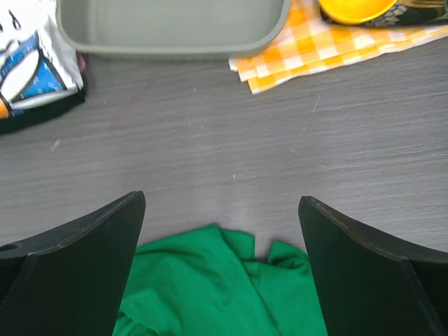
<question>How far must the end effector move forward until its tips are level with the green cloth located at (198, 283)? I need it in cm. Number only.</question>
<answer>4.4</answer>
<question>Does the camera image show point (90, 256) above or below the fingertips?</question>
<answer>below</answer>
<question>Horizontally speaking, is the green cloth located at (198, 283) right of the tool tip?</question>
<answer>no</answer>
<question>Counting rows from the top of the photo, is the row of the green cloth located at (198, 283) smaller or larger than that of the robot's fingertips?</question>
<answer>larger</answer>
